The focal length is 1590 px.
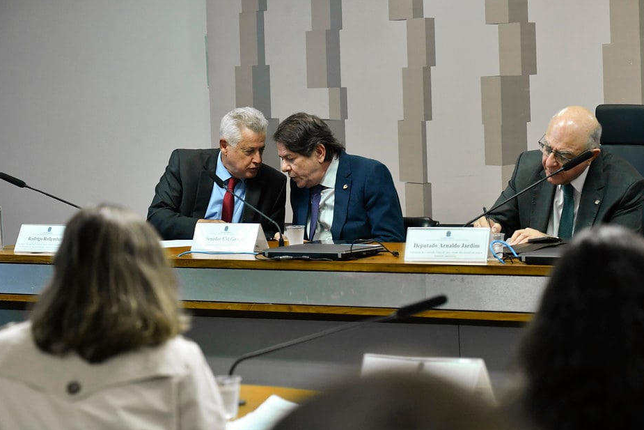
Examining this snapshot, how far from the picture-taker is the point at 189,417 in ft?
8.02

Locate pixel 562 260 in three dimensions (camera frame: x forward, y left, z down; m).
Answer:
(2.01, -0.30, 0.06)

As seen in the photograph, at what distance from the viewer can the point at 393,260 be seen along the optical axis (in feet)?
16.4

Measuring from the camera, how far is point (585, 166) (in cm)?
621

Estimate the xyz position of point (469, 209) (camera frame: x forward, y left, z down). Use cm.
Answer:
(839, -78, -3)

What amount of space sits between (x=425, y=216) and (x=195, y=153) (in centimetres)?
163

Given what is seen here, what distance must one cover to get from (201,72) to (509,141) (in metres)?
2.09

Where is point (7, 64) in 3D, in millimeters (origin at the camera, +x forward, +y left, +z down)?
(10057, 1994, -953)

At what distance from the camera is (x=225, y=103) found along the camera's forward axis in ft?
30.0

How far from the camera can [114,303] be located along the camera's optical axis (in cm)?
242

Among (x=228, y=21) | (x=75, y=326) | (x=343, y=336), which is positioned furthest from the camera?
(x=228, y=21)

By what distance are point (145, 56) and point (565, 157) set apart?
3.95 m

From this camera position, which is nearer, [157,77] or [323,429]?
[323,429]

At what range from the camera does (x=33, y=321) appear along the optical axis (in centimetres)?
250

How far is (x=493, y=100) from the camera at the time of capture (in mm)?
8276

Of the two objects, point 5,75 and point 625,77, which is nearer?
point 625,77

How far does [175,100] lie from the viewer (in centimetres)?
947

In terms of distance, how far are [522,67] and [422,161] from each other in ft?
2.47

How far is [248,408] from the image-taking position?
3.15 m

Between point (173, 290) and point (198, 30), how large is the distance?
273 inches

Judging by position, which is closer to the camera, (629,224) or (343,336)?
(343,336)

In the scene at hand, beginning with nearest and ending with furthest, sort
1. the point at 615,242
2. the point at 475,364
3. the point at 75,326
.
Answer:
the point at 615,242 < the point at 75,326 < the point at 475,364

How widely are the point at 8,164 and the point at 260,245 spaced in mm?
4790
